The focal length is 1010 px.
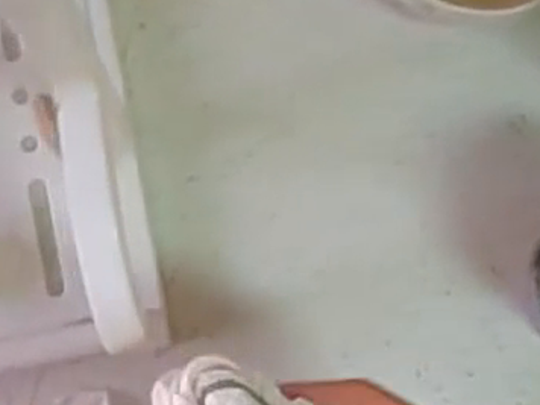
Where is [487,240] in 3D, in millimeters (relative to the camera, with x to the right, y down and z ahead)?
(109, 19, 498)

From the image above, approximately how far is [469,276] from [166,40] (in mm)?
192

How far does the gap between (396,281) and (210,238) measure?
95 mm

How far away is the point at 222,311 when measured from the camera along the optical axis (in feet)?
1.623

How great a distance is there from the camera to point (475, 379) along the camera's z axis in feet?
1.601

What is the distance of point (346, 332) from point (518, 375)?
0.087 meters

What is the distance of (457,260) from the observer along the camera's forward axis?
496 millimetres

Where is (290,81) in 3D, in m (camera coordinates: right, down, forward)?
(0.011, -0.061, 0.509)

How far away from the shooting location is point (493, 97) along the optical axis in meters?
0.505

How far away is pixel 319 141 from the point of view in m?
0.505

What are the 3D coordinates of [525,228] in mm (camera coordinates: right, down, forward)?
(128, 13, 499)

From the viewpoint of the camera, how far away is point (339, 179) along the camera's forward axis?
1.648ft

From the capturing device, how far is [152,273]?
1.487ft

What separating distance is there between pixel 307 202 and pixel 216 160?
1.97 inches

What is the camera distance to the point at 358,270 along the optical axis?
49.7 cm

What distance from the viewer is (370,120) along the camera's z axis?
19.85 inches

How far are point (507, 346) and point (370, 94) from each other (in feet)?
0.467

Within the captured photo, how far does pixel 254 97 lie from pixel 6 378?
0.592 ft
